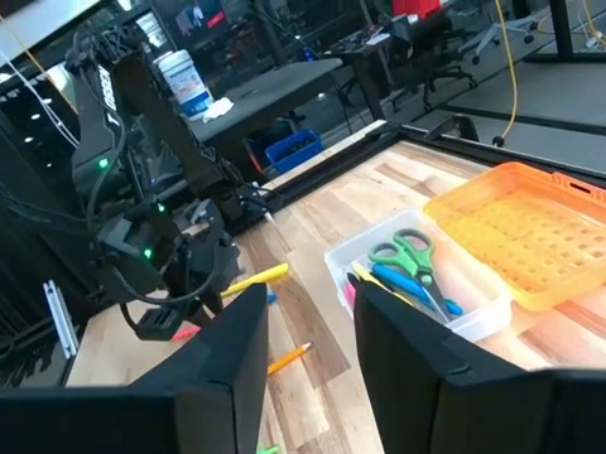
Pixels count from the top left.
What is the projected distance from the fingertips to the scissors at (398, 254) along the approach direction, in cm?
34.5 cm
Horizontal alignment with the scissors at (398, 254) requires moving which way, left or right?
right
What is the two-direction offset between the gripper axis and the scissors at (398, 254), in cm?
right 13.9 cm / down 14.5 cm
